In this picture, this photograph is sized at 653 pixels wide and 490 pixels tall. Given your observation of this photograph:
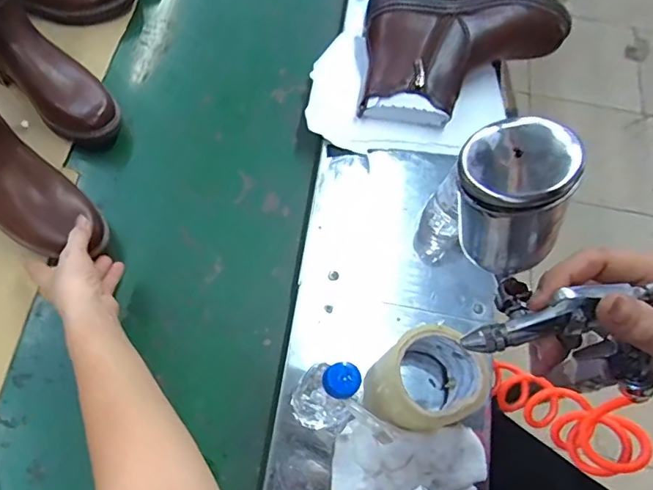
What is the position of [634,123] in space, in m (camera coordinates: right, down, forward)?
(1.011, -0.387, 1.833)

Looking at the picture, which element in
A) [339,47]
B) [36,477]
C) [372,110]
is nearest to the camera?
[36,477]

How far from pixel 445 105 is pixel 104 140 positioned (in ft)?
1.473

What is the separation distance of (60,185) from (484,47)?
550 mm

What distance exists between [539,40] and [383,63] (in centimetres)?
20.5

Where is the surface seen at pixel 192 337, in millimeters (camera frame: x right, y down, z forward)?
(-159, 108, 538)

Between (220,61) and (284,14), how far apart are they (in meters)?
0.156

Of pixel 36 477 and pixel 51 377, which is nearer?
pixel 36 477

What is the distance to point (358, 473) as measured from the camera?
1.516 ft

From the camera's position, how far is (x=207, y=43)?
761 millimetres

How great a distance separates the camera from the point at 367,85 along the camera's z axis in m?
0.660

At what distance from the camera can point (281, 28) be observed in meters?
0.782

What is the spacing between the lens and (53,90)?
59.9 centimetres

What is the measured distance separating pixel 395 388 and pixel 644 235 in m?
1.513

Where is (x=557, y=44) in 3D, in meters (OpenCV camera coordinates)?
(0.291, -0.253, 0.710)

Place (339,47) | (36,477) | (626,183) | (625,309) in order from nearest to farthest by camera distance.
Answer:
(625,309)
(36,477)
(339,47)
(626,183)

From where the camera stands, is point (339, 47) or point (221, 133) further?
point (339, 47)

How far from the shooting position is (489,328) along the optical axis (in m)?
0.303

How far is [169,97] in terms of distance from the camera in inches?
26.76

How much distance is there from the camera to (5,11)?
21.99 inches

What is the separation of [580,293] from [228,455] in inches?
14.74

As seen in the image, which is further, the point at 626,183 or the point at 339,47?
the point at 626,183

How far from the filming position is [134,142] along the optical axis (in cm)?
64.1
